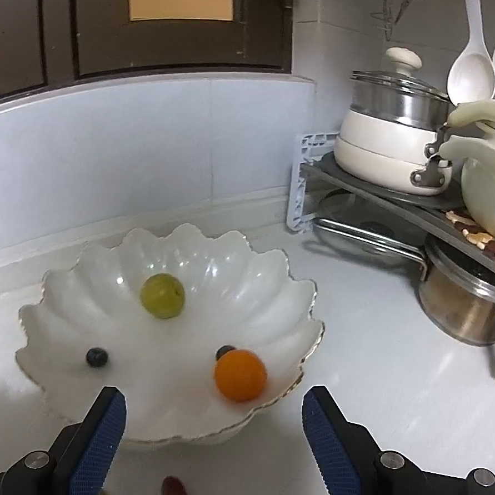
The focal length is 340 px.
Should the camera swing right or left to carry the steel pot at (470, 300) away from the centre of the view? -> left
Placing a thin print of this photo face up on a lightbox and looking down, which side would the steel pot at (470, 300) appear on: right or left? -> right
